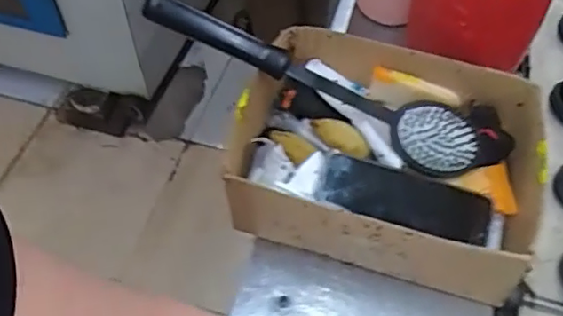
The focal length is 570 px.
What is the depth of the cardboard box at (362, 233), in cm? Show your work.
Endpoints: (233, 122), (544, 199)
Actual span ≈ 31.8 cm
Span in pixels = √((544 − 233)² + (199 − 122)²) = 320 px
Distance = focal length × actual span / span in pixels = 570 × 31.8 / 320 = 56.6 cm
